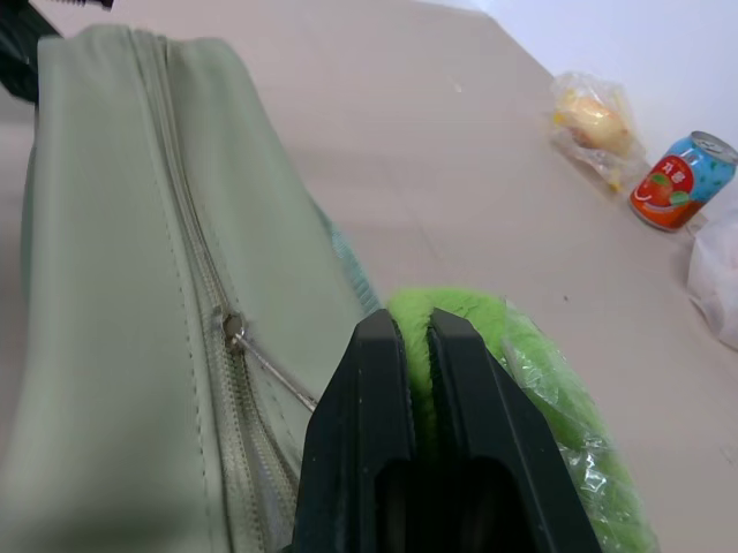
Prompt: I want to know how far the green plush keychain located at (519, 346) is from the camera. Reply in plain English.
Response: Roughly 98 mm from the viewpoint.

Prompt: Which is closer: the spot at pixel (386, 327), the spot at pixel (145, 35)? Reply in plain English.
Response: The spot at pixel (386, 327) is in front.

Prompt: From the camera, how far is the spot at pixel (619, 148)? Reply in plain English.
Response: Its depth is about 523 mm.

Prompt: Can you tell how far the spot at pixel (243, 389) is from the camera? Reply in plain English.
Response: About 106 mm.

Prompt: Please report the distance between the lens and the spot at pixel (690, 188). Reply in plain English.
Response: About 432 mm from the camera.

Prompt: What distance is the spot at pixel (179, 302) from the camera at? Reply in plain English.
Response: It's 115 mm away.

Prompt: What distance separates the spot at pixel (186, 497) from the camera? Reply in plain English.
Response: It's about 90 mm away.

